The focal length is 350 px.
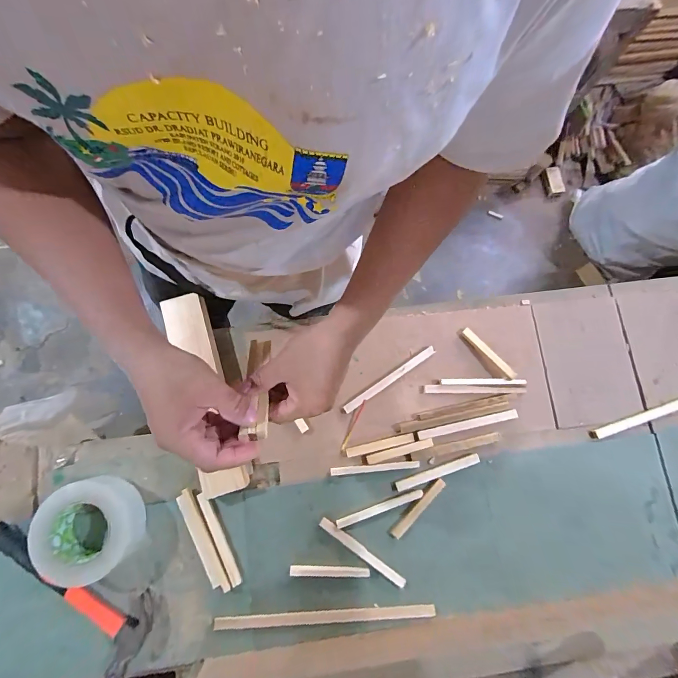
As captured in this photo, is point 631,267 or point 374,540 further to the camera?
point 631,267

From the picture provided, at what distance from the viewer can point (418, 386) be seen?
570 mm

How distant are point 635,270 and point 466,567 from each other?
1.311 meters

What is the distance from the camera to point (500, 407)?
0.561 meters

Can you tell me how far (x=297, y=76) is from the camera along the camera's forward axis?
0.583ft

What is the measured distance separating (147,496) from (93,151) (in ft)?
1.581

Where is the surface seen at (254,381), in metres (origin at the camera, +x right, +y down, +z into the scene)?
(-0.089, 0.045, 0.366)

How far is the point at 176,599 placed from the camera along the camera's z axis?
50.6cm

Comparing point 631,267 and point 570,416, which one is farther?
point 631,267

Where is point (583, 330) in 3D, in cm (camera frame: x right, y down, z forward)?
(41.5, -1.4, 59.6)

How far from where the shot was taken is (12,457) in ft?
1.741

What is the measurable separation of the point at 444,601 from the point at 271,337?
462 millimetres

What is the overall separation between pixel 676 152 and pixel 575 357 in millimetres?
1104

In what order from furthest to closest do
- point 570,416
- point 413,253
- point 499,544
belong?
1. point 570,416
2. point 499,544
3. point 413,253

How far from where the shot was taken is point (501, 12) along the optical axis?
0.580 ft

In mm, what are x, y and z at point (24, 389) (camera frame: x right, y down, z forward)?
(-1193, 194, 1328)

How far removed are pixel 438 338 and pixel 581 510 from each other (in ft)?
1.110

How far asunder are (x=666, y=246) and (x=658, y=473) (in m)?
1.023

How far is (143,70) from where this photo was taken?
18.0 cm

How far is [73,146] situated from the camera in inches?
9.20

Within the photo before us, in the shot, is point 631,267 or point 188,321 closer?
point 188,321

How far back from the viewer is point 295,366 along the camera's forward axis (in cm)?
35.6

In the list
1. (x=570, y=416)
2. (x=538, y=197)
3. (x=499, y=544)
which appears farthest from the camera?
(x=538, y=197)
